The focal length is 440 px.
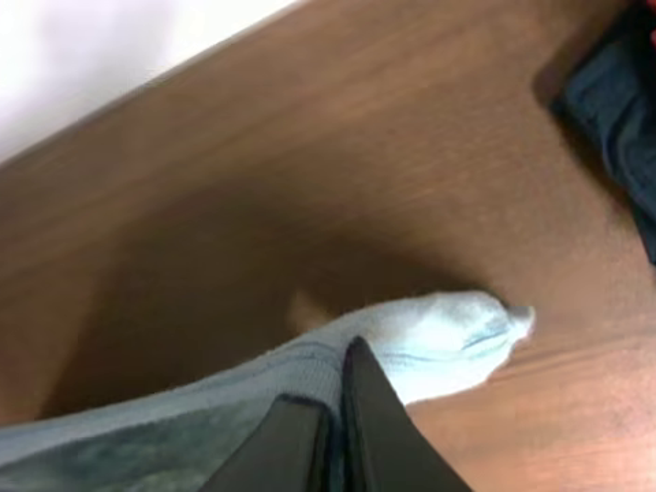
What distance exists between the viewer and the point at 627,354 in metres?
0.349

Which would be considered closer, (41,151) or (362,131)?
(362,131)

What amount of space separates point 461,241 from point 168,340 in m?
0.334

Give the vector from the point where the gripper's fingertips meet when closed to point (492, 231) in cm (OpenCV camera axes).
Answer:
(14.5, -4.7, 29.6)

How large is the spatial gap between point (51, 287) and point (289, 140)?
1.204 feet

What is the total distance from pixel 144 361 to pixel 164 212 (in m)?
0.172

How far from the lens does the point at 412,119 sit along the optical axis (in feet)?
1.385

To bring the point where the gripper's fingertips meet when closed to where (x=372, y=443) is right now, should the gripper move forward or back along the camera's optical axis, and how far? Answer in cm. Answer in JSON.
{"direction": "back", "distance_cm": 3.5}

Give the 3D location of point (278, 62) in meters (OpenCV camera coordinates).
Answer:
(-0.053, -0.198, 0.475)

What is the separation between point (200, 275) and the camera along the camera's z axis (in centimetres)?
49.2

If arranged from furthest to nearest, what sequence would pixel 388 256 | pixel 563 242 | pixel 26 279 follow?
pixel 26 279 → pixel 388 256 → pixel 563 242

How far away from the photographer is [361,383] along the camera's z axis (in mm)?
75

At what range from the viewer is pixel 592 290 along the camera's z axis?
36.1 cm

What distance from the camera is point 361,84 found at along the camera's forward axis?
0.442 m

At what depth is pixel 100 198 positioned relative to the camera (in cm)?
54.9

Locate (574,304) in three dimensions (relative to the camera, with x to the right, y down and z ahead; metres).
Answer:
(0.206, 0.048, 0.364)

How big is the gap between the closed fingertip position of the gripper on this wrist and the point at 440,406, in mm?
335

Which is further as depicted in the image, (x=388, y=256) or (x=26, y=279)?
(x=26, y=279)

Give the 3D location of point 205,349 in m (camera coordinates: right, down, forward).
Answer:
(-0.132, 0.112, 0.483)

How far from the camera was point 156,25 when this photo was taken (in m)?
0.436

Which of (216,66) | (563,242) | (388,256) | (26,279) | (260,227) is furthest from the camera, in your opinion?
(26,279)

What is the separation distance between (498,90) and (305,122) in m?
0.189

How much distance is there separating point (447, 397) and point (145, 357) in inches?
13.22

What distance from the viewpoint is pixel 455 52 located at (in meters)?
0.412

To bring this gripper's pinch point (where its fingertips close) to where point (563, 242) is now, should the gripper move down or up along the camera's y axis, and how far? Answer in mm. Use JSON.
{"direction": "up", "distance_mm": 37}

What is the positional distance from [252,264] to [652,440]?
0.383 m

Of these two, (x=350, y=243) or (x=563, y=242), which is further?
(x=350, y=243)
